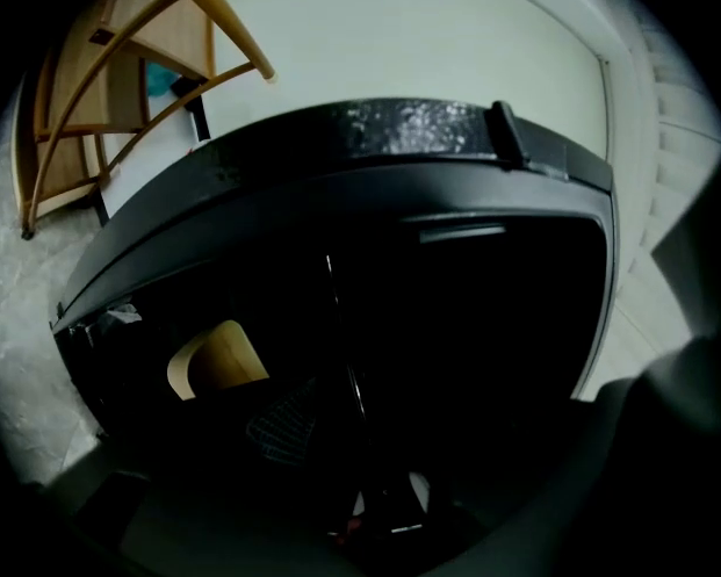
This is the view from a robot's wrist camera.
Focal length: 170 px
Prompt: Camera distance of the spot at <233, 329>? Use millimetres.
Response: Around 197 millimetres.

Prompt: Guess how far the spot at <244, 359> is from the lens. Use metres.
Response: Around 0.204 metres.

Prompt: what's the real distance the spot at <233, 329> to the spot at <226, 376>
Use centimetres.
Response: Around 6.0 centimetres.

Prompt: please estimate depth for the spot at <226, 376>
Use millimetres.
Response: Around 170 millimetres.

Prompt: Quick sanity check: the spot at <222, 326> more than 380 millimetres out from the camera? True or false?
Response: False.

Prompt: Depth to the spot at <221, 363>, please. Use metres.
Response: Around 0.166 metres.

